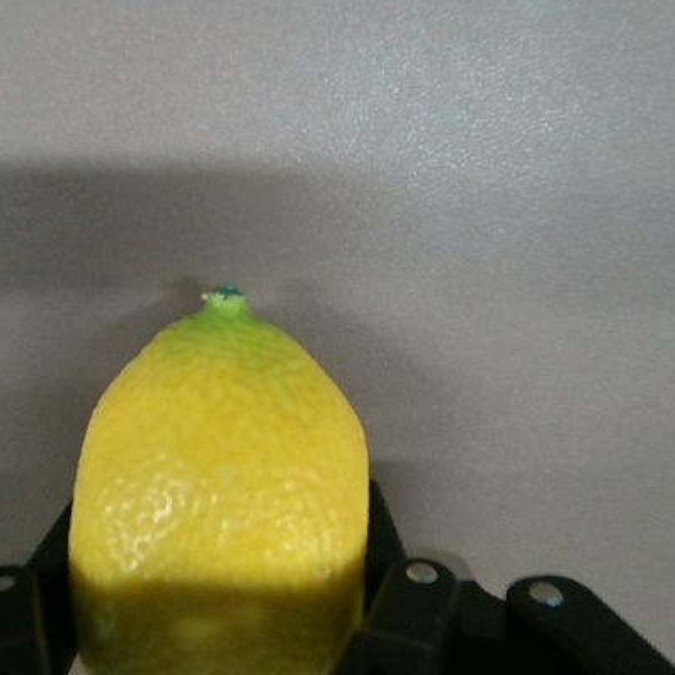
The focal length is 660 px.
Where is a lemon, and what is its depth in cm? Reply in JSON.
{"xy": [218, 538], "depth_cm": 10.0}
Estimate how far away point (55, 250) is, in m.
0.150
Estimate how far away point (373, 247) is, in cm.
15.0
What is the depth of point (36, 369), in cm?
15.4
